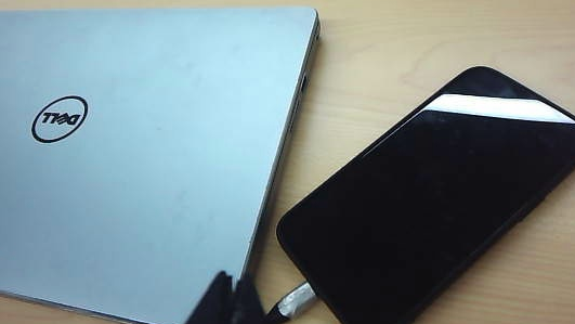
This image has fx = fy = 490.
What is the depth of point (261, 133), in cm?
29.2
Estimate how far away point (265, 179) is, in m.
0.271
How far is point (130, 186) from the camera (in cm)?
28.8
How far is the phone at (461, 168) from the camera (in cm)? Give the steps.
Actual span ~ 16.3 cm
Edges: (319, 295), (542, 96)
Span in pixels = sqrt((542 - 319)**2 + (295 - 96)**2) = 299 px
Distance from the camera = focal length * actual span / span in pixels = 490 * 16.3 / 299 = 26.7 cm
